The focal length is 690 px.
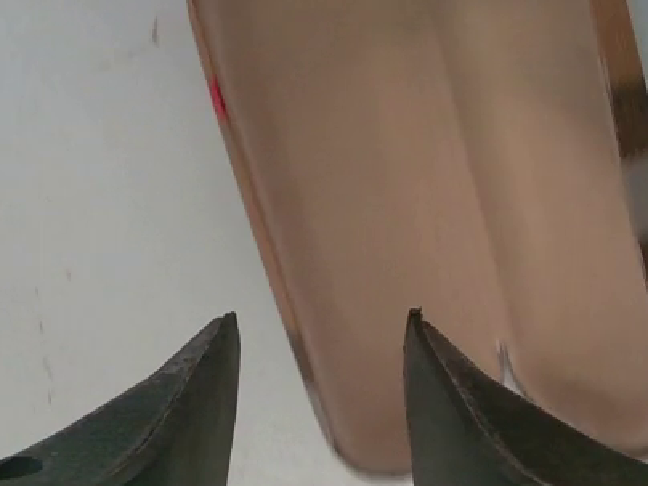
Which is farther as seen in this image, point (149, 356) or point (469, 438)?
point (149, 356)

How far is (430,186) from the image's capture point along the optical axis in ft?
0.64

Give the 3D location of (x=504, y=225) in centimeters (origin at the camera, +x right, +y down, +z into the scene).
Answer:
(5.1, -0.5, 19.7)

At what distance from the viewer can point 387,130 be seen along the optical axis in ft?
0.62

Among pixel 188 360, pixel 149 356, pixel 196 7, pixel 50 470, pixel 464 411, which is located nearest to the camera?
pixel 50 470

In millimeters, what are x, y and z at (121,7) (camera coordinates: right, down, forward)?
(-66, -77, 226)

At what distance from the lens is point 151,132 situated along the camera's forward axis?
0.23m

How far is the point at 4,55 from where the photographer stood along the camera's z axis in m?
0.25

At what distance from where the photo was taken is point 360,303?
189mm

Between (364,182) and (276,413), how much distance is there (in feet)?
0.34

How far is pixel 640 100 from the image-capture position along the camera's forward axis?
144mm

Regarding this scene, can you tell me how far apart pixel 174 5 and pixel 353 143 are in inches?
3.20

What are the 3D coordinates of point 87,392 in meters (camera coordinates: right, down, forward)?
(-0.095, 0.060, 0.275)

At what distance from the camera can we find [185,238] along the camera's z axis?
242 millimetres

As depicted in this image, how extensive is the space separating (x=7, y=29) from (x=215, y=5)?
0.11 m

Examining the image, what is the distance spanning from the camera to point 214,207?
0.23 metres

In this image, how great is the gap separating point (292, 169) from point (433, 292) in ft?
0.18

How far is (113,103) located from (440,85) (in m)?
0.11

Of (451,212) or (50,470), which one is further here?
(451,212)

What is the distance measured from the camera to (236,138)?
172mm

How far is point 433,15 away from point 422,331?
96 mm

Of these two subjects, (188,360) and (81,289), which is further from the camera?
(81,289)

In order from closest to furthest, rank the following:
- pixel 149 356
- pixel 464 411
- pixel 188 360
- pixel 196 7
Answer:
pixel 464 411
pixel 188 360
pixel 196 7
pixel 149 356
